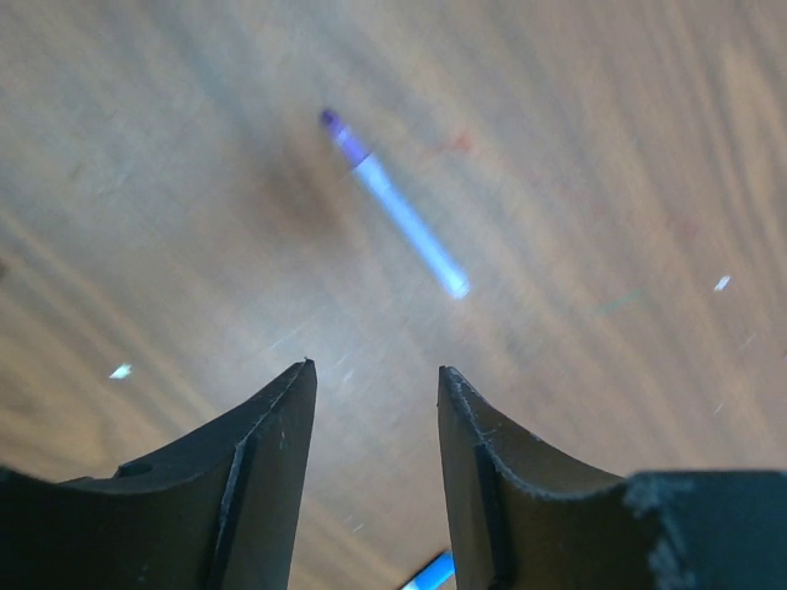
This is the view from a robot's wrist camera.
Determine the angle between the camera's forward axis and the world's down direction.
21°
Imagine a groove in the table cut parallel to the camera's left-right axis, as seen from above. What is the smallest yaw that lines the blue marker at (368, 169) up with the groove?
52°
